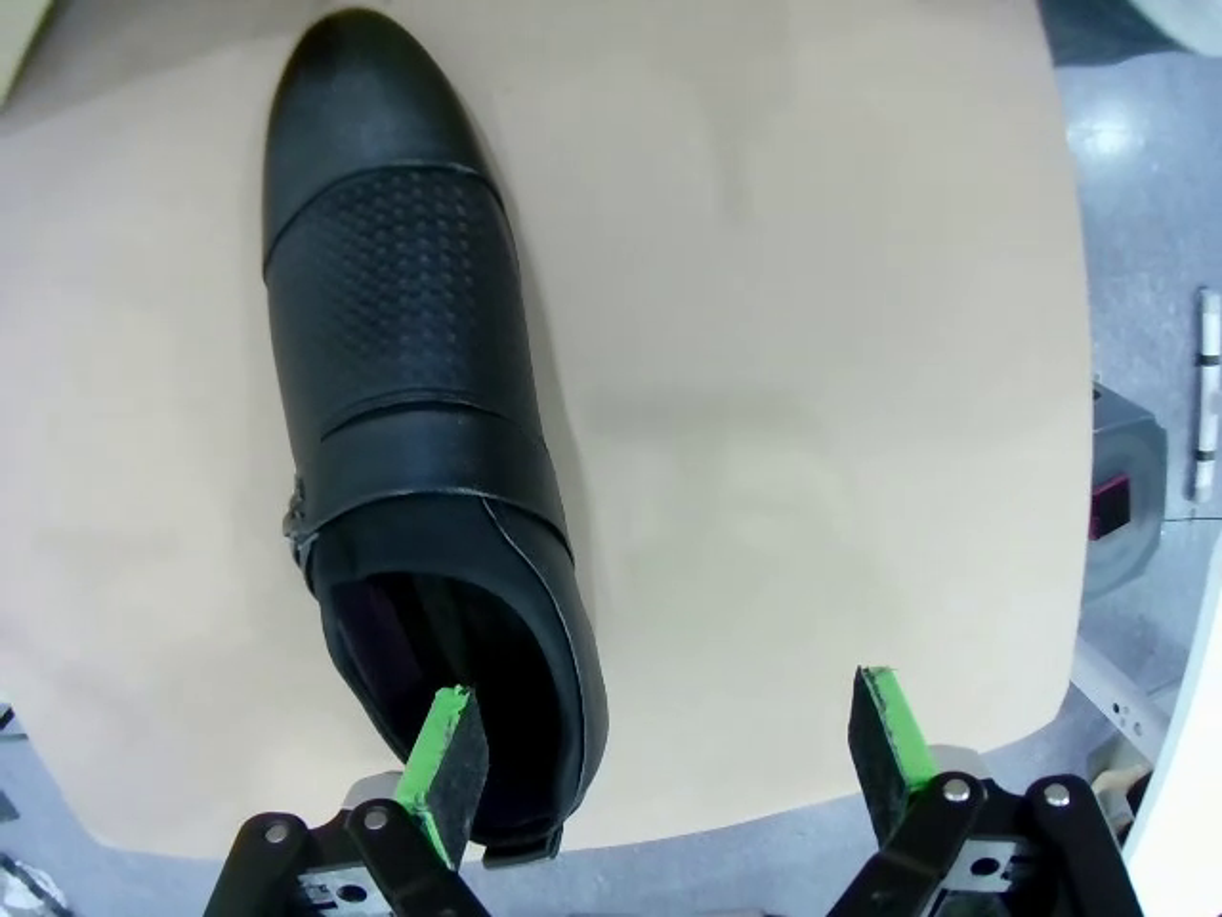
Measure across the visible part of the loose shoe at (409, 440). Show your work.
Actual size ≈ 7.1 cm
Edge pixels: (295, 463), (540, 414)
Size in pixels = √((540 − 295)² + (463 − 414)²) = 250 px
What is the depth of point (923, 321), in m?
0.240
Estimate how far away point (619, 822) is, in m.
0.304
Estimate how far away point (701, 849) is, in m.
1.447
